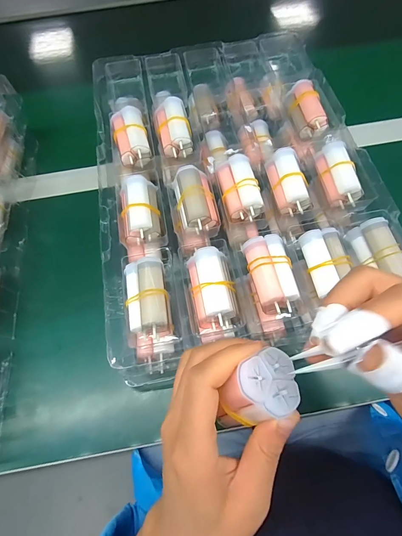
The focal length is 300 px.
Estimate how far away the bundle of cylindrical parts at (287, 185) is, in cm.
30.2
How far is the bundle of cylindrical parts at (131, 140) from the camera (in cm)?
32.8
